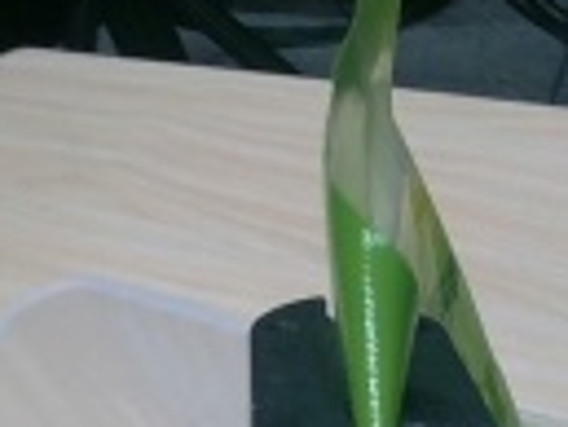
Tell me how far into the scene pixel <160, 68> sits, measured from the camera. (Unit: cm) Round it. Say it as you would aloud. -> Fifty-seven centimetres.
Tell me how far into the scene pixel <530, 398> sits, measured from the camera. (Unit: cm) Round it. Say it as you would aloud. -> Thirty-three centimetres.
Tell me how far into the scene pixel <288, 288> sits, measured from the camera. (Unit: cm) Round it. Say it as you would aloud. -> Forty-one centimetres.
